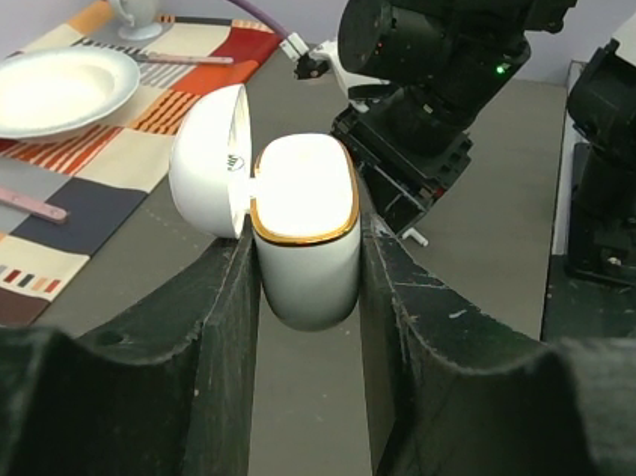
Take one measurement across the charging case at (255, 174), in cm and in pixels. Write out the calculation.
Physical size ≈ 5.2 cm
Endpoints: (192, 108), (358, 282)
Apparent size = √((358 − 192)² + (282 − 108)²) = 240 px
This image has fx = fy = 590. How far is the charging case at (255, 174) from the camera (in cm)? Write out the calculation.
Distance from the camera = focal length × physical size ÷ apparent size = 590 × 5.2 ÷ 240 = 12.8 cm
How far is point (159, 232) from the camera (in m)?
0.53
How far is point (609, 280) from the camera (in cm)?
46.7
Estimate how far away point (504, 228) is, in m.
0.53
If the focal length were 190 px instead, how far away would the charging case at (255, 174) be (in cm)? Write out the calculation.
Distance from the camera = focal length × physical size ÷ apparent size = 190 × 5.2 ÷ 240 = 4.1 cm
